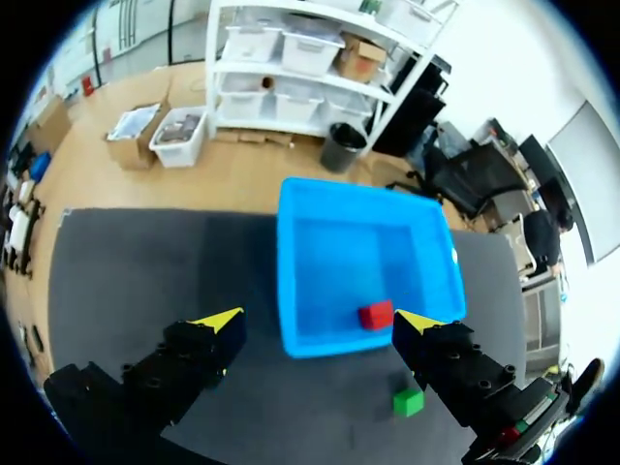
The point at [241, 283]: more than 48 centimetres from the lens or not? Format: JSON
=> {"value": false}
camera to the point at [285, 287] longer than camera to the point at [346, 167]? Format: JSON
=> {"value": false}
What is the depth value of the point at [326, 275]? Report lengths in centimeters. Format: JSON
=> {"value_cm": 24.4}
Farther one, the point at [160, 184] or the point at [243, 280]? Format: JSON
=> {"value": "point at [160, 184]"}
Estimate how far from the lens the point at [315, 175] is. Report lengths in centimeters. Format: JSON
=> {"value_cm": 127.1}
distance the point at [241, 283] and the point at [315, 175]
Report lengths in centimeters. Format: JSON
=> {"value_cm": 114.9}
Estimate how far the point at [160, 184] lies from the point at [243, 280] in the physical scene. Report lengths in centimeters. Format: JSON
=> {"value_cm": 119.6}
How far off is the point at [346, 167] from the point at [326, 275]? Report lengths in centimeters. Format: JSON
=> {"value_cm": 113.2}
